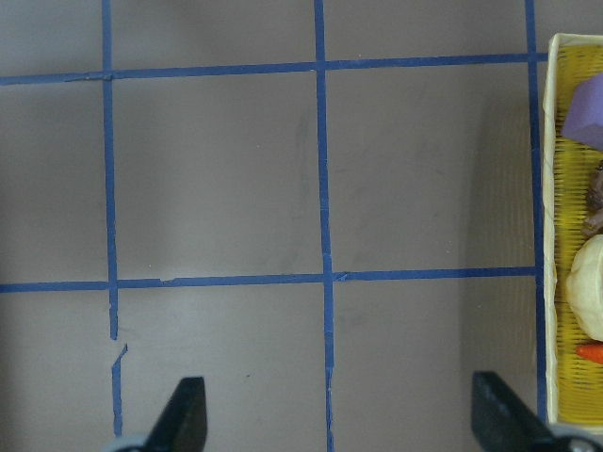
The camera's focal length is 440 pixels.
At what distance from the camera does the surface at 377,372 appear (centimeters)?
49.2

Guess how far the surface at 198,327 is from the lens. Answer in centimeters.
49.5

The surface at 277,411 vs the surface at 545,274: is the first one nearer the camera? (Y/N)
N

What's the as-the-crow-flies distance from the surface at 68,413 to the surface at 370,30 (centimeters)?
55.3

